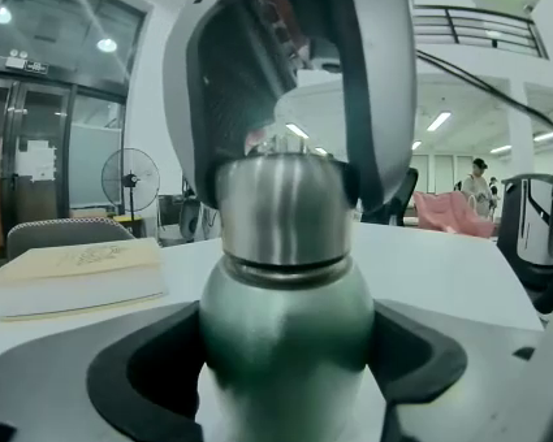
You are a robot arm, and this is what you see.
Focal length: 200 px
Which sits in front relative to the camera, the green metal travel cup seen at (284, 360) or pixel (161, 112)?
Between the green metal travel cup seen at (284, 360) and pixel (161, 112), the lens is nearest to the green metal travel cup seen at (284, 360).
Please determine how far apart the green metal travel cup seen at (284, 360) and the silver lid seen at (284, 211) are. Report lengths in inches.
The actual distance between the green metal travel cup seen at (284, 360) and the silver lid seen at (284, 211) is close to 2.0 inches.
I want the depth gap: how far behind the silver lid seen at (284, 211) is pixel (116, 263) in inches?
The extra depth of pixel (116, 263) over the silver lid seen at (284, 211) is 5.0 inches.
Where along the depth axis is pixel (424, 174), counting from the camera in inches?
The z-distance from the camera to pixel (424, 174) is 151.9 inches.
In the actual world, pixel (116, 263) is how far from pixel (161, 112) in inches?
The distance from pixel (116, 263) to pixel (161, 112) is 142.9 inches.
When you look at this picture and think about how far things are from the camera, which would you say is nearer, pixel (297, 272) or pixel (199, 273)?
Of the two, pixel (297, 272) and pixel (199, 273), the one nearest the camera is pixel (297, 272).
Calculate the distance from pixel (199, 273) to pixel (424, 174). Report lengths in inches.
The distance of pixel (199, 273) from pixel (424, 174) is about 204.5 inches.
